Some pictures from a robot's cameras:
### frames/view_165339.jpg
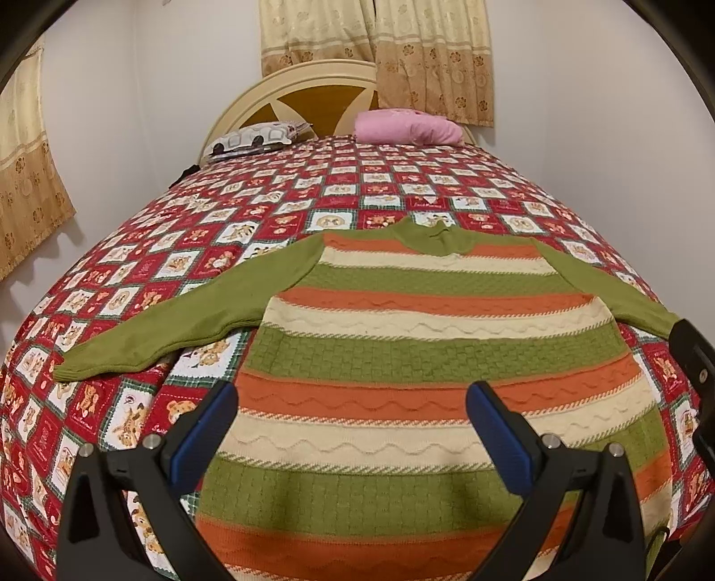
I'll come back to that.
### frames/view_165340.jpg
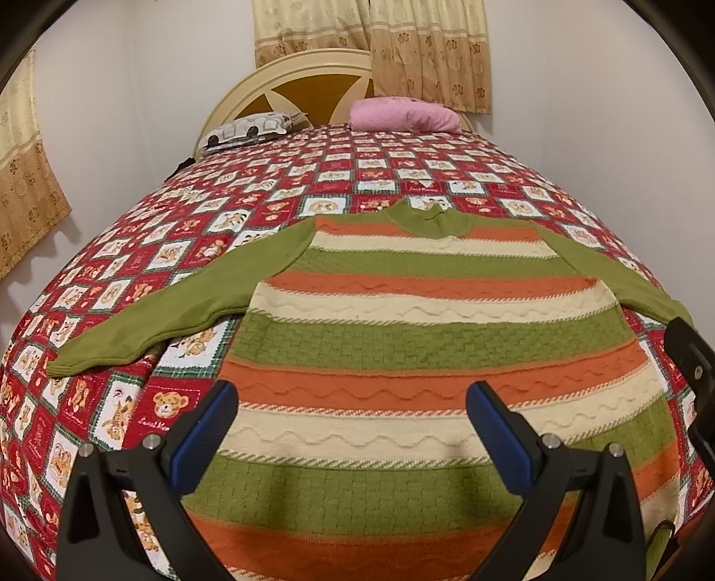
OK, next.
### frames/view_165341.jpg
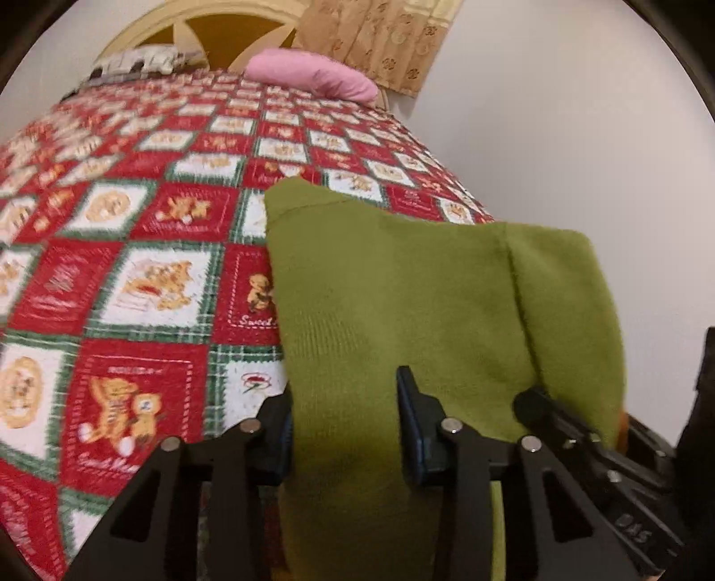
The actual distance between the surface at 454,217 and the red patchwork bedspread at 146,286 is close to 17.1 inches.
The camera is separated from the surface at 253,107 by 19.0 inches.
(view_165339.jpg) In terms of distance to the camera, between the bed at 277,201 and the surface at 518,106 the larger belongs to the surface at 518,106.
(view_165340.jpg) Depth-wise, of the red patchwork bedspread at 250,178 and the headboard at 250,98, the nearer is the red patchwork bedspread.
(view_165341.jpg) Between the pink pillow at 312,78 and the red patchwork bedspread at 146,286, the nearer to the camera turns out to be the red patchwork bedspread.
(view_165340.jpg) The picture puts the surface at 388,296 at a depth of 10.3 inches.
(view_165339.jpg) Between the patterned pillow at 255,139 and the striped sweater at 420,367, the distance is 59.2 inches.
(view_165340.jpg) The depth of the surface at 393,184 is 19.6 inches.
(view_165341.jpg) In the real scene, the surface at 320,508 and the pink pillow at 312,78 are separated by 46.8 inches, point to point.
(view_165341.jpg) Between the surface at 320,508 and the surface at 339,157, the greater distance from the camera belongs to the surface at 339,157.
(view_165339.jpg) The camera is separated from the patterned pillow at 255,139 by 48.6 inches.
